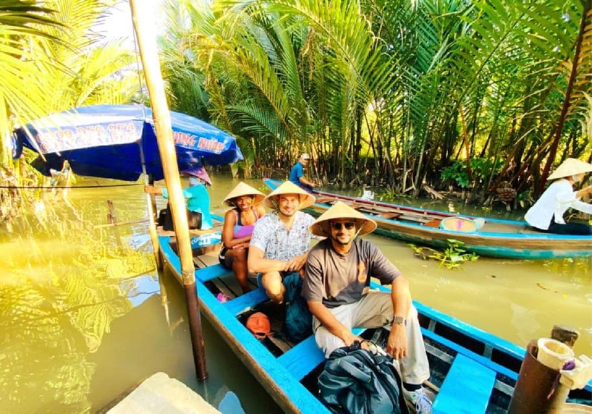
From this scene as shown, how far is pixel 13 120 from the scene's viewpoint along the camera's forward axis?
2512 mm

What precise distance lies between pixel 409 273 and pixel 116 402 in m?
3.38

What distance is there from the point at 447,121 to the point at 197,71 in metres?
10.1

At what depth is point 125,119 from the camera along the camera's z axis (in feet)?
8.59

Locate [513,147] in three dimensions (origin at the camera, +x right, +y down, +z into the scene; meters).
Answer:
(4.34, -1.18, 5.54)

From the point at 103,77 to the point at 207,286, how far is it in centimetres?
585

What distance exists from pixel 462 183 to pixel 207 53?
7.39 metres

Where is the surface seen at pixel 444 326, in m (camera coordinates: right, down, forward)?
(1.14, 0.92, 2.13)

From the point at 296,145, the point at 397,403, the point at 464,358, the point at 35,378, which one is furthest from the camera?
the point at 296,145

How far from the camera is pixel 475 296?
3193 millimetres

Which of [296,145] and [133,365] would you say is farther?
[296,145]

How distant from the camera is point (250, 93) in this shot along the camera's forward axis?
9445 mm

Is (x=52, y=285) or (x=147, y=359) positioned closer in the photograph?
(x=147, y=359)

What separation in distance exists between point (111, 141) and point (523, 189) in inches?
304

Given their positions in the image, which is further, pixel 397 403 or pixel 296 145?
pixel 296 145

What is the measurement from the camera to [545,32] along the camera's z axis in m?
3.28

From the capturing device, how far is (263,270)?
2.35 meters

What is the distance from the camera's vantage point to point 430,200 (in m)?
7.54

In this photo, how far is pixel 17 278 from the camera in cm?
383

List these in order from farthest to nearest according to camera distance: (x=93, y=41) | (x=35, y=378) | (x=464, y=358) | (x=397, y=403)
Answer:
(x=93, y=41) > (x=35, y=378) > (x=464, y=358) > (x=397, y=403)

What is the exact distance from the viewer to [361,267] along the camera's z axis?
1.99 metres

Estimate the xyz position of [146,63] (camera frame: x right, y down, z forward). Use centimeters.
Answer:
(-84, -80, 154)

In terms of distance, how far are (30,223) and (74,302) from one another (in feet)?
15.3
